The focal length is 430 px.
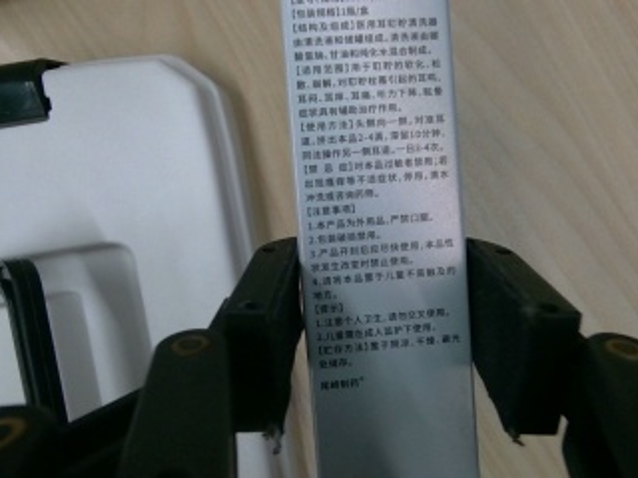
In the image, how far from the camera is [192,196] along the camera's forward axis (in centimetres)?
15.0

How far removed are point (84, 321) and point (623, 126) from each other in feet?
0.731

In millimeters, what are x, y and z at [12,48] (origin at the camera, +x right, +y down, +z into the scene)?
(-121, -76, 177)

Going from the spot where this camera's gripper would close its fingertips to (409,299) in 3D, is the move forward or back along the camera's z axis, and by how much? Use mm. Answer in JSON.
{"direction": "back", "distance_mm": 33}

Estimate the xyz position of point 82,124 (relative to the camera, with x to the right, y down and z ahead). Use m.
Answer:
(-0.079, -0.039, 0.149)

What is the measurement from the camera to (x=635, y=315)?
0.177 meters

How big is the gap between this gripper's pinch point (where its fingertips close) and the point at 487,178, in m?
0.091

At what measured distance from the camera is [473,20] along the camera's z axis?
0.174 m

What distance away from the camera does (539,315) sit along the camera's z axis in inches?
2.58

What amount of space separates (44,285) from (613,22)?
0.793 feet

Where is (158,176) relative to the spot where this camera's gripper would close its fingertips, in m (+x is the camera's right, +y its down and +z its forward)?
(-0.068, -0.028, 0.038)

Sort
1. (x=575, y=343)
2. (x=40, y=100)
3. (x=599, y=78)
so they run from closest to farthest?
(x=575, y=343), (x=40, y=100), (x=599, y=78)

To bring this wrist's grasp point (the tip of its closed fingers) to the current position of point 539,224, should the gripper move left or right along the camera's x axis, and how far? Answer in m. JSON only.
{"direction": "right", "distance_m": 0.078}

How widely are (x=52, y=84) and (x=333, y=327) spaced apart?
5.27 inches

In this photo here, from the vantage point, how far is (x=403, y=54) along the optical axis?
0.076 meters

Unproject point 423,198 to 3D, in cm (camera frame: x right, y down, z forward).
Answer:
(1.9, -0.7, 7.8)

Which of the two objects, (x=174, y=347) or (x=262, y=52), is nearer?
(x=174, y=347)

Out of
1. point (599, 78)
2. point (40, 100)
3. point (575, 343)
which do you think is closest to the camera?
point (575, 343)

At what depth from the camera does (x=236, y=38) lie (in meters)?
0.175

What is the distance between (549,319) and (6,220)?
0.545 feet

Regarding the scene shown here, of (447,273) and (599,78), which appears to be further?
(599,78)

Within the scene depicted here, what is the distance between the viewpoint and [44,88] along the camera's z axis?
0.487 ft

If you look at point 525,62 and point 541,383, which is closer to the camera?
point 541,383

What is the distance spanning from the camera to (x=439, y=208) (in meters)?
0.079

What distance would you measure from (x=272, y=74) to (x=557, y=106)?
0.387ft

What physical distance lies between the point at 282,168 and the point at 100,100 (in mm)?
68

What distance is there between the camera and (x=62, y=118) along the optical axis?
14.9cm
